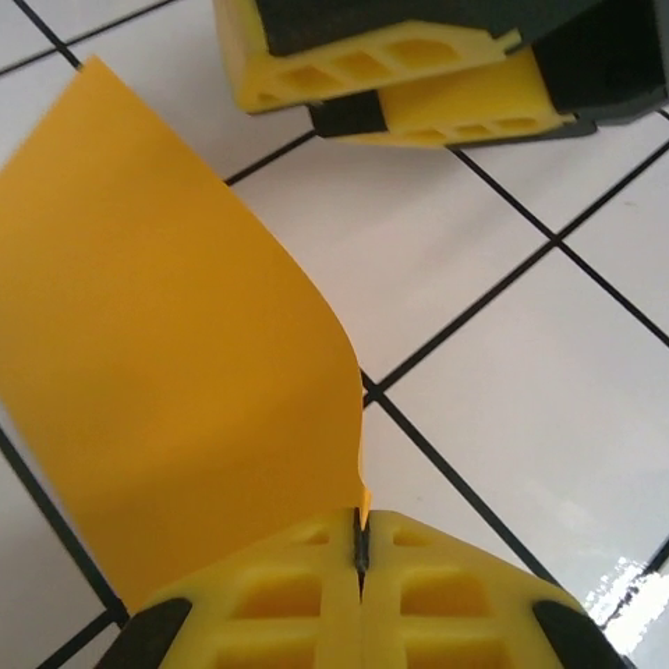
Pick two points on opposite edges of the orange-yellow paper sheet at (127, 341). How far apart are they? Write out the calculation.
Actual span ≈ 10.4 cm
Opposite edges: (10, 412), (282, 249)
Apparent span = √((282 - 10)² + (412 - 249)²) = 317 px
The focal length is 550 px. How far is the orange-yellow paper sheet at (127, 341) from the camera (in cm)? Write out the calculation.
Depth = focal length × actual span / apparent span = 550 × 10.4 / 317 = 18.0 cm
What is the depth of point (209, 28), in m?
0.25
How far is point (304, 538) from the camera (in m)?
0.08
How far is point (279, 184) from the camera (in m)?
0.22
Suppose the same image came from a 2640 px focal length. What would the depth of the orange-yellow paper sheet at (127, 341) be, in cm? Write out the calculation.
Depth = focal length × actual span / apparent span = 2640 × 10.4 / 317 = 86.6 cm
